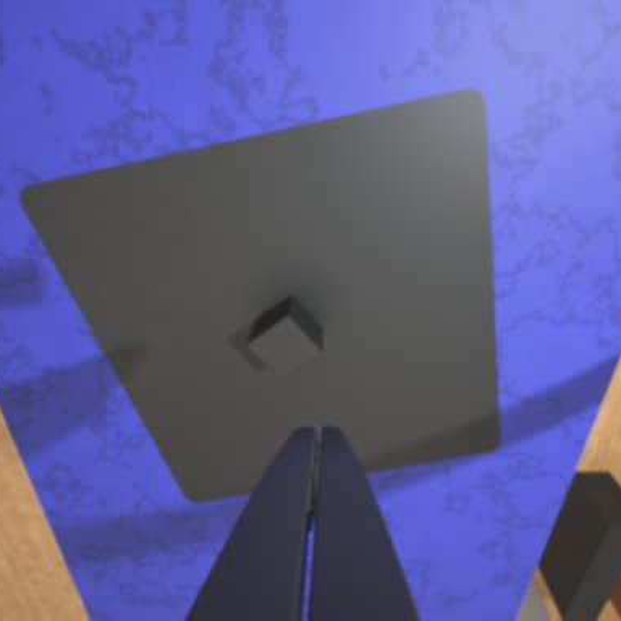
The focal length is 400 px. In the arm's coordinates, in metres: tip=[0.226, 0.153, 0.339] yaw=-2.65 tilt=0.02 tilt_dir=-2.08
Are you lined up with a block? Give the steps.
Block: pixel (287, 338)
Going straight down, the gripper lands at: (328, 231)
Error right in the picture ~ -0.038 m
Error up in the picture ~ -0.082 m
Picture right, in the arm's axes = (cos(yaw), sin(yaw)) = (cos(-2.65), sin(-2.65)) = (-0.882, -0.472)
Picture up, in the arm's axes = (-sin(yaw), cos(yaw)) = (0.472, -0.882)
Move = error right * picture right + error up * picture up = -0.038 * (-0.882, -0.472) + (-0.082) * (0.472, -0.882) = (-0.005, 0.090) m
Goal = tip + move = (0.226, 0.153) + (-0.005, 0.090) = (0.221, 0.243) m
Length of the move = sqrt((-0.005)**2 + 0.090**2) = 0.090 m
Lined up (within 0.02 m)? 0.090 >= 0.02, so no
